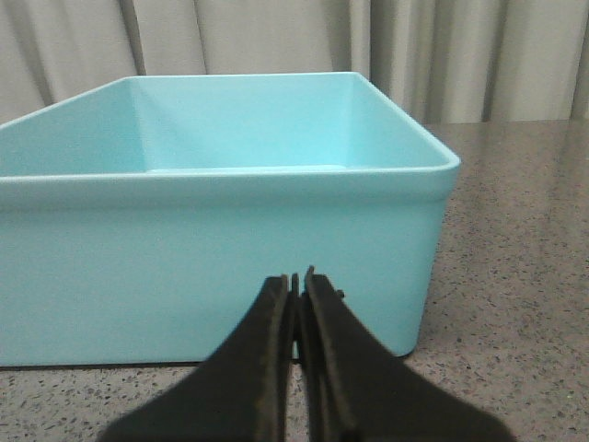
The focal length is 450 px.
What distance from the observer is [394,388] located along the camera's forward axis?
67 millimetres

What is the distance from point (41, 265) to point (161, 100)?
0.304m

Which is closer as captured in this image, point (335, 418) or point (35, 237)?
point (335, 418)

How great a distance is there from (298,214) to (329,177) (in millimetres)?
20

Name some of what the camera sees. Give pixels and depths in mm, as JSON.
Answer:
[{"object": "open box", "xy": [221, 266], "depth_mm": 195}]

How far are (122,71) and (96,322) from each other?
0.501 meters

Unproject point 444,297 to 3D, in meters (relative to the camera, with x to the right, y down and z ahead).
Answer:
(0.089, 0.058, 0.270)

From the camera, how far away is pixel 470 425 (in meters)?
0.057

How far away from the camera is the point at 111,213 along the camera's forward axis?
7.17 inches

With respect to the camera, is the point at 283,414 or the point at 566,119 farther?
the point at 566,119

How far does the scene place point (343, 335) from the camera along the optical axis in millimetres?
86

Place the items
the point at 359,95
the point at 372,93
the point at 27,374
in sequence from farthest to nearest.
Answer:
the point at 359,95
the point at 372,93
the point at 27,374

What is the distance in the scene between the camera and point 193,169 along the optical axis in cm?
49.0

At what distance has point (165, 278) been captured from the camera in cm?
19.7

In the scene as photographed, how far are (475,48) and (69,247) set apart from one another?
0.623 m

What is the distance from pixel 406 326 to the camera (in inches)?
8.44

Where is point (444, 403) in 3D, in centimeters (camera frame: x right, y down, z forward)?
(2.1, 2.8, 6.3)

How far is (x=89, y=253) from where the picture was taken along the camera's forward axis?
191 millimetres
